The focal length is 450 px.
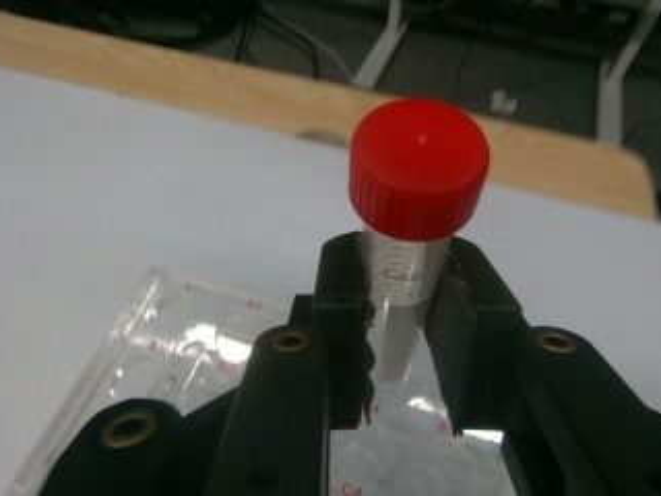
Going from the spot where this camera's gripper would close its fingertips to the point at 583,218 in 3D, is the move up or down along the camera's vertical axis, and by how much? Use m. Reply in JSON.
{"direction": "up", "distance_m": 0.026}

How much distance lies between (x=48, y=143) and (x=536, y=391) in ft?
1.13

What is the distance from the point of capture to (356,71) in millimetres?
1466

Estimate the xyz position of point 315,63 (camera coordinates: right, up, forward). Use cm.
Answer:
(-5.0, 61.5, 149.2)

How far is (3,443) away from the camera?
19.9cm

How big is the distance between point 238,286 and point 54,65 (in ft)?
1.00

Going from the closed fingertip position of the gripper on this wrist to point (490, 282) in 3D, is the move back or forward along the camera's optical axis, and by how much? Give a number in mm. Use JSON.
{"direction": "back", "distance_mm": 33}

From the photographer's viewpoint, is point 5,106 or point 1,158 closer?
point 1,158

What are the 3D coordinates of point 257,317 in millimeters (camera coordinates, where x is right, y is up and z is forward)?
(-25, -24, 155)

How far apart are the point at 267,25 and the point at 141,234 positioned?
1.59 metres

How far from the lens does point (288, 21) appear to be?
165.7 cm

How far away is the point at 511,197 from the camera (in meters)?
0.29

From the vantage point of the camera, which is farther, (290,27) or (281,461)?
(290,27)

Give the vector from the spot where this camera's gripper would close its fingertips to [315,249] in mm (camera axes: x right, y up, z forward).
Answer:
(-23, 6, 150)

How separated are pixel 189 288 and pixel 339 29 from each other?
1670 mm

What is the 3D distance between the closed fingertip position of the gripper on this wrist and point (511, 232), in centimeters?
18.7

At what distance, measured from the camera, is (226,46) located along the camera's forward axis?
1543 millimetres

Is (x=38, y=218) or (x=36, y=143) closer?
(x=38, y=218)

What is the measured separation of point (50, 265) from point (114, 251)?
0.03 metres

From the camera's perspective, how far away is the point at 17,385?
0.21 m

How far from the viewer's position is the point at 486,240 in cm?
26.7

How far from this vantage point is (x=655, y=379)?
0.21 m

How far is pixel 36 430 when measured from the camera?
0.20 metres

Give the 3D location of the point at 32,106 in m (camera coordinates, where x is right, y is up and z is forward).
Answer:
(-0.217, 0.103, 0.335)

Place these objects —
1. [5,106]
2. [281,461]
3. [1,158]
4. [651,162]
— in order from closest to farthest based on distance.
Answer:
[281,461], [1,158], [5,106], [651,162]

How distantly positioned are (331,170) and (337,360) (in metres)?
0.23

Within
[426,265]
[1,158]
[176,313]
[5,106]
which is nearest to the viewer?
[426,265]
